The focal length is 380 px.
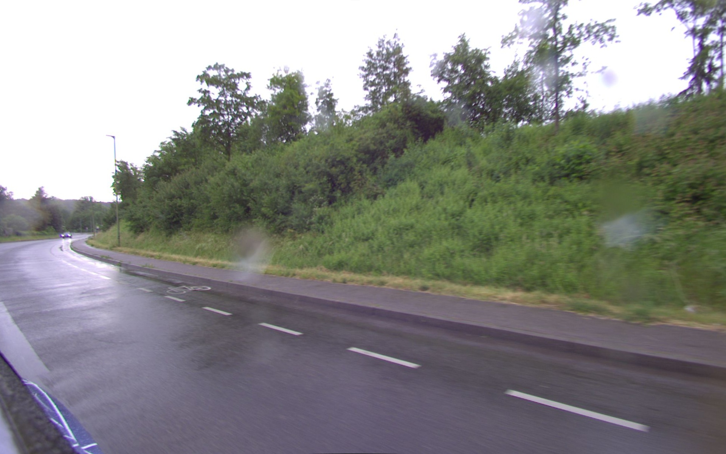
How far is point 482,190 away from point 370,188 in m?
4.93

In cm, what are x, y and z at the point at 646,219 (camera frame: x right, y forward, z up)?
(585, 764, 13)

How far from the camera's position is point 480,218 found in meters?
9.86

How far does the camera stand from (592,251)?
757 cm

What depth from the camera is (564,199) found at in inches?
375

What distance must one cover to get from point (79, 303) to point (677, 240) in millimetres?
11918

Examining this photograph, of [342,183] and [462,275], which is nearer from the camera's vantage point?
[462,275]

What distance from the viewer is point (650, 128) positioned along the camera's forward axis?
418 inches

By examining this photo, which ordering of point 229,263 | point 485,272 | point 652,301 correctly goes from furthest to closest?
1. point 229,263
2. point 485,272
3. point 652,301

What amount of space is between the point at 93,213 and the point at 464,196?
206 feet

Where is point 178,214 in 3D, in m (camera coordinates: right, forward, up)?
(-10.86, 22.91, 0.68)

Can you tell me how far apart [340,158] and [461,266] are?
8431mm

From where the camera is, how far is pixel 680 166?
8.62m

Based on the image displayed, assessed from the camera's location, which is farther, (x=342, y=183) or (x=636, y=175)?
(x=342, y=183)

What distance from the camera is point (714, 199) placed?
751cm

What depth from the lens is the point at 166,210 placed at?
2306 cm

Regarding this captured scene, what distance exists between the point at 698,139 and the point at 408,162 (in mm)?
9216

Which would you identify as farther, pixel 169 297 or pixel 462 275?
pixel 169 297

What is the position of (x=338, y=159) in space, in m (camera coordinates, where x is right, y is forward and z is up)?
(-0.80, 15.64, 2.68)

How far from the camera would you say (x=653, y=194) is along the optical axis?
8336mm

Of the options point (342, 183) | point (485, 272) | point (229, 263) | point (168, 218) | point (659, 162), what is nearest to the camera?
point (485, 272)

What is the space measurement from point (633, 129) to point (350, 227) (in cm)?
898

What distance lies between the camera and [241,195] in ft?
58.1
